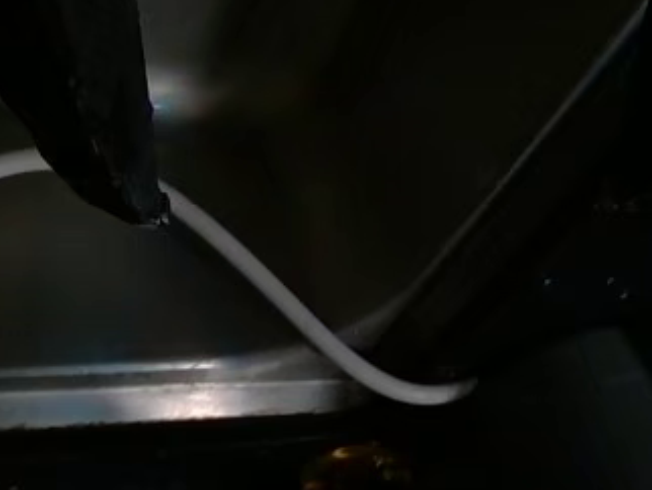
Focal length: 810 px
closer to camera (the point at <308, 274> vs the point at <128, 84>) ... The point at <128, 84>.
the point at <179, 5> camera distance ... 0.459 metres.
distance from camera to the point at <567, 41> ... 0.330 metres.
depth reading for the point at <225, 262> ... 0.433 metres.
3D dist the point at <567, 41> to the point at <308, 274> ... 0.174 metres.
